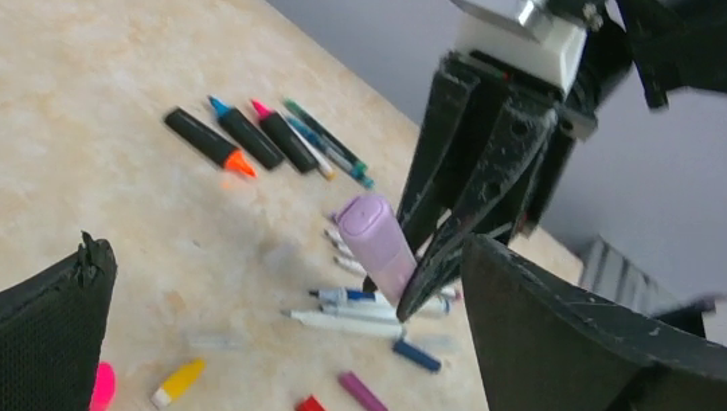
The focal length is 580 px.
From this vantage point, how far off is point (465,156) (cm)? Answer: 30.8 cm
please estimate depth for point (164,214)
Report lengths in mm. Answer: 458 mm
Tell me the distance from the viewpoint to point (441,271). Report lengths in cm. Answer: 30.7 cm
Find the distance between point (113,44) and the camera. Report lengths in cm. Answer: 55.5 cm
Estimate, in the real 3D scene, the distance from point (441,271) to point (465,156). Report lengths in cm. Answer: 6.1 cm
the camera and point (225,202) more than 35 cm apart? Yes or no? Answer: yes
